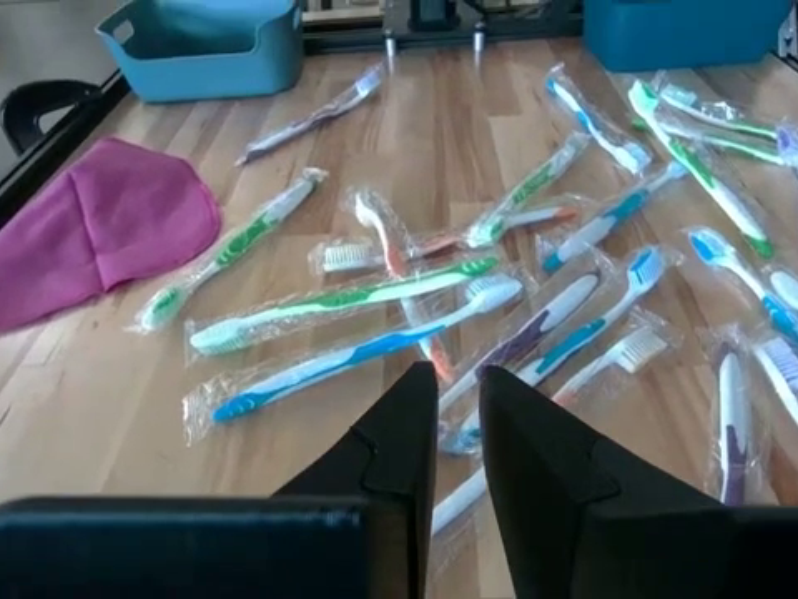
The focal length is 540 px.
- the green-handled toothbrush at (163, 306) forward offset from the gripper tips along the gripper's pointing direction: 9 inches
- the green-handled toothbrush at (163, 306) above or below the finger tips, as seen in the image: above
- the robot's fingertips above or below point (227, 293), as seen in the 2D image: below
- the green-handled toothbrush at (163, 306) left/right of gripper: left
